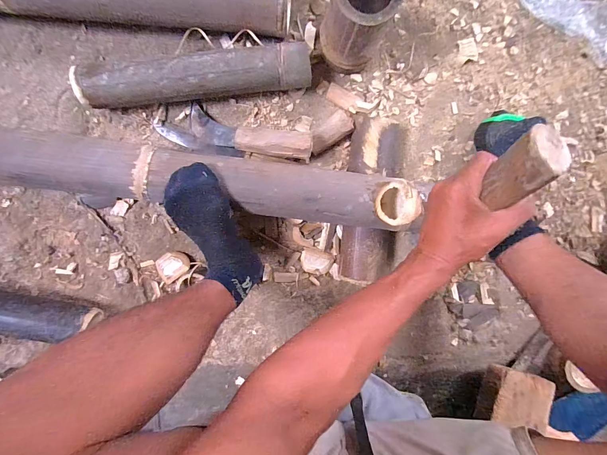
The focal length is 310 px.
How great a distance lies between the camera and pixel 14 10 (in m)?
0.466

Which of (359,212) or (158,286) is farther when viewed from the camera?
(158,286)

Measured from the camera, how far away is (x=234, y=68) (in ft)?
1.561

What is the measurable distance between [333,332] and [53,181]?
538 mm

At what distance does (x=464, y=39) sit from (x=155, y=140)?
0.574 meters

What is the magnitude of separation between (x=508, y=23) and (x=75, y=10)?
2.354 feet

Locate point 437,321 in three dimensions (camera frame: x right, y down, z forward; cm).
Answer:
(25.4, 17.8, 59.3)

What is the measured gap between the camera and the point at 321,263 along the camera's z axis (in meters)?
0.582

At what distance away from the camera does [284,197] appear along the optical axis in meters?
0.460

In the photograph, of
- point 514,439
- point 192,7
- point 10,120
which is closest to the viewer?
point 514,439

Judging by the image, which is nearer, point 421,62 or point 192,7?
point 192,7

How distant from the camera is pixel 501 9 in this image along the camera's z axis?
1.818 ft

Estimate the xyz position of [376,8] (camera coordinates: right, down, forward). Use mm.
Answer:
(98, -292, 417)

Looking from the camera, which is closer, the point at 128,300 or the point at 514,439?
the point at 514,439

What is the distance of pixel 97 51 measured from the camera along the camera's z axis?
0.521 meters

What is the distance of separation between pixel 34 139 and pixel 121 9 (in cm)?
25.2

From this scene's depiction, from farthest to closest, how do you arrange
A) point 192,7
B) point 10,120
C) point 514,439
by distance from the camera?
point 10,120 → point 192,7 → point 514,439

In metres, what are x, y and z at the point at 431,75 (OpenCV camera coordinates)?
(0.228, -0.270, 0.555)

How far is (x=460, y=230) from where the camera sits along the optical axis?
32.8 centimetres

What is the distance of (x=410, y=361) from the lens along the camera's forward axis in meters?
0.596

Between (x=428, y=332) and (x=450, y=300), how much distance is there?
7.5 centimetres

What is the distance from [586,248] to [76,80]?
0.920m

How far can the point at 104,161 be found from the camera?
1.759ft
